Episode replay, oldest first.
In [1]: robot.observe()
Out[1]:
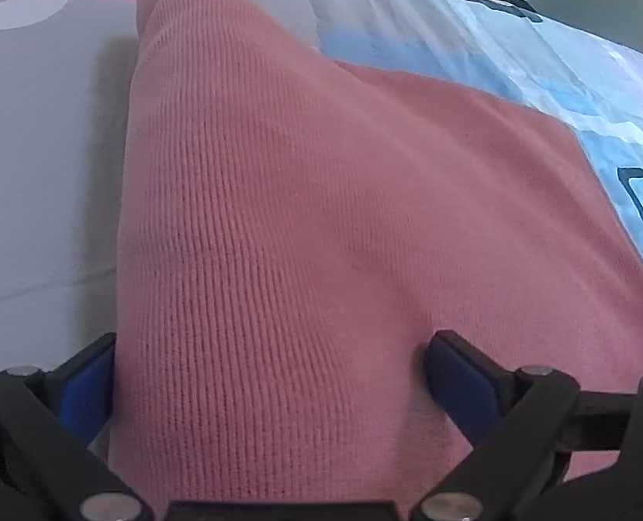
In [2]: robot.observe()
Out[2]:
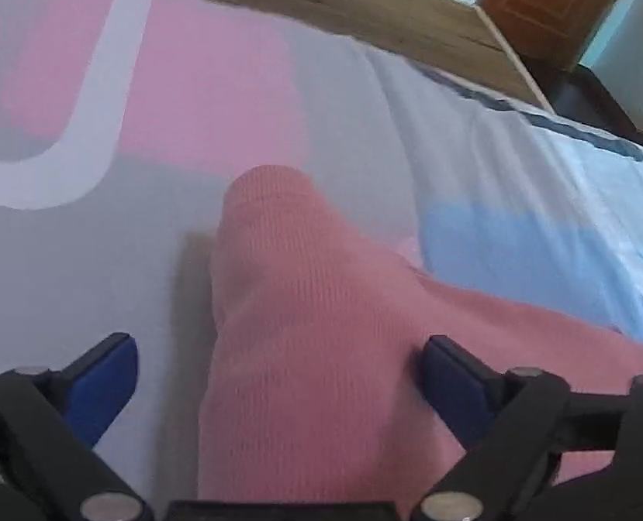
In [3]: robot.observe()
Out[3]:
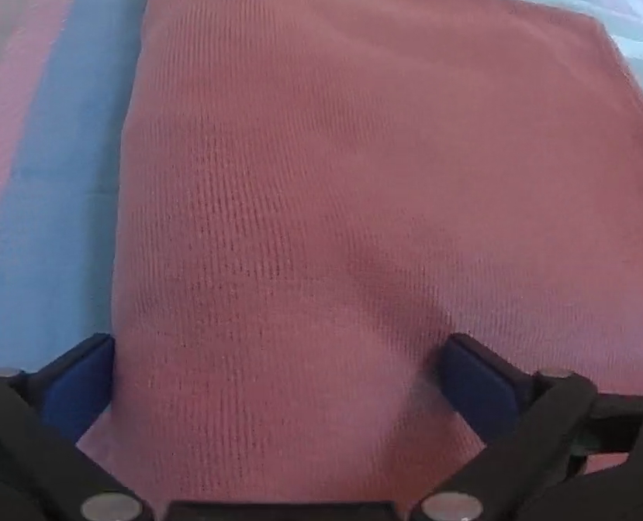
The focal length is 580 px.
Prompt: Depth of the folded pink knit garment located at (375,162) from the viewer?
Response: 16.0 cm

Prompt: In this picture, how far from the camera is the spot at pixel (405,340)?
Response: 13.9 cm

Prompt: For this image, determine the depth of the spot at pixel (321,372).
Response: 12.6 cm

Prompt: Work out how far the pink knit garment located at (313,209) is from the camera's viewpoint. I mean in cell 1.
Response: 15.5 cm

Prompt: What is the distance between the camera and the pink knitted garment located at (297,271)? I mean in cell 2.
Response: 15.3 cm

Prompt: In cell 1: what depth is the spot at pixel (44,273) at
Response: 16.4 cm

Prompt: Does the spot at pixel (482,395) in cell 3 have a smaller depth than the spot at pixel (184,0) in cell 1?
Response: Yes

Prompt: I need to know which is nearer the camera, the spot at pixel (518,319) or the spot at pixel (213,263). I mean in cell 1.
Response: The spot at pixel (213,263)

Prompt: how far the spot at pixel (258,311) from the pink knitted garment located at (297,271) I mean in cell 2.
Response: 1.5 cm

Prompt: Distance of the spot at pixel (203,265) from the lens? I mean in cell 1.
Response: 13.0 cm

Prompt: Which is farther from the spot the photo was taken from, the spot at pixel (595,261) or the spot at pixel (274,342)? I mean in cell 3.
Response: The spot at pixel (595,261)

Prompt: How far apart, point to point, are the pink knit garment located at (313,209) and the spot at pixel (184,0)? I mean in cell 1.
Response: 10.1 cm

